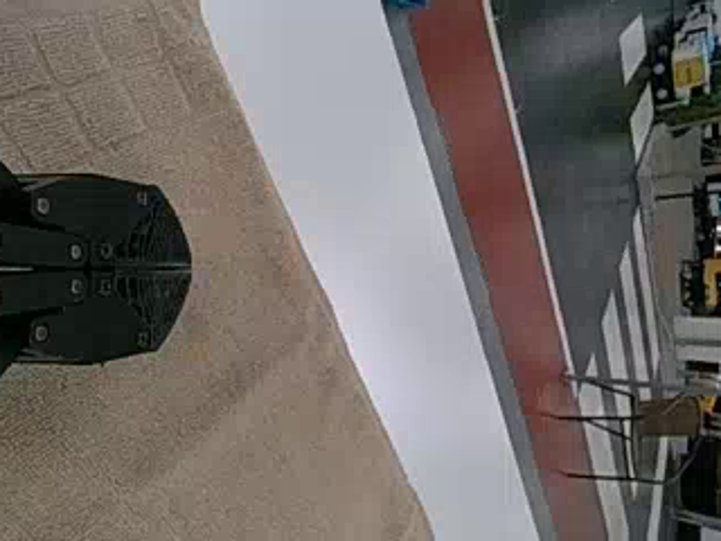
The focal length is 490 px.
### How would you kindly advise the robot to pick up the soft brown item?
Please pinch it gently by an edge and lift slowly so that it doesn't snag or bunch up.

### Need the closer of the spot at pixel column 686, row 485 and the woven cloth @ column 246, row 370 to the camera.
Between the spot at pixel column 686, row 485 and the woven cloth @ column 246, row 370, the one closer to the camera is the woven cloth @ column 246, row 370.

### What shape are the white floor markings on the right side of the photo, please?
Long, straight stripes

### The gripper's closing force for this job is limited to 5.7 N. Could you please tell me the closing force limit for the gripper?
The gripper's closing force is limited to 5.7 N.

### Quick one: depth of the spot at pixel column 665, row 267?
The range from the camera to the spot at pixel column 665, row 267 is 6.84 m.

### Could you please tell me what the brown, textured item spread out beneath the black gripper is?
A towel or cloth

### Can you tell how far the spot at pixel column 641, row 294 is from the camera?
The distance from the camera to the spot at pixel column 641, row 294 is 5.61 m.

